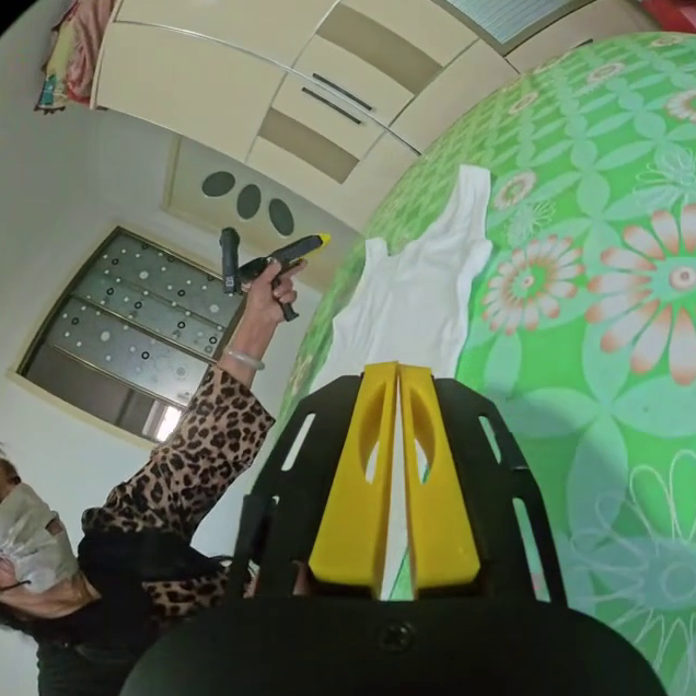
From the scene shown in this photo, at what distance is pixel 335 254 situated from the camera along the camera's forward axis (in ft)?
7.592

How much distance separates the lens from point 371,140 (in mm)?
1009

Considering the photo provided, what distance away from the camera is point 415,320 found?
352 millimetres

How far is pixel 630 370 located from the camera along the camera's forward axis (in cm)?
11.4

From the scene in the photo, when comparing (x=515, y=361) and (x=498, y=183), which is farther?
(x=498, y=183)

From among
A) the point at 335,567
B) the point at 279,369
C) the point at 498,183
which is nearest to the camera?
the point at 335,567

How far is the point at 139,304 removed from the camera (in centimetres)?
211.5

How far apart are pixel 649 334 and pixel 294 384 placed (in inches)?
29.17

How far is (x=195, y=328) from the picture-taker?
226.5 cm

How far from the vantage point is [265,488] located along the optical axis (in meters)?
0.074

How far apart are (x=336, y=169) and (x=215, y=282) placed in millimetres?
1663

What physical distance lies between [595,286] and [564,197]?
0.119 m

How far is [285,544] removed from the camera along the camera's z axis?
6.0 centimetres

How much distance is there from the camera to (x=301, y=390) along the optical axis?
27.31 inches

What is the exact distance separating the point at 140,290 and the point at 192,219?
684 millimetres

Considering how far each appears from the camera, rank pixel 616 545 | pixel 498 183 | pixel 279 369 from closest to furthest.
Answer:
pixel 616 545, pixel 498 183, pixel 279 369

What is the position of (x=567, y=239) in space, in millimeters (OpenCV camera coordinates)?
(163, -94, 195)

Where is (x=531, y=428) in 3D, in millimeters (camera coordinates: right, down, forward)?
(108, 45, 155)

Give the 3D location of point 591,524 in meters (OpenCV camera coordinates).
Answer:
(0.112, 0.078, 0.096)

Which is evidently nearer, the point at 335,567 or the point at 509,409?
the point at 335,567

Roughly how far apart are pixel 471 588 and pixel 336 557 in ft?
0.100

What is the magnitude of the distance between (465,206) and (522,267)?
0.184 m

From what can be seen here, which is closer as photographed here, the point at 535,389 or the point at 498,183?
the point at 535,389
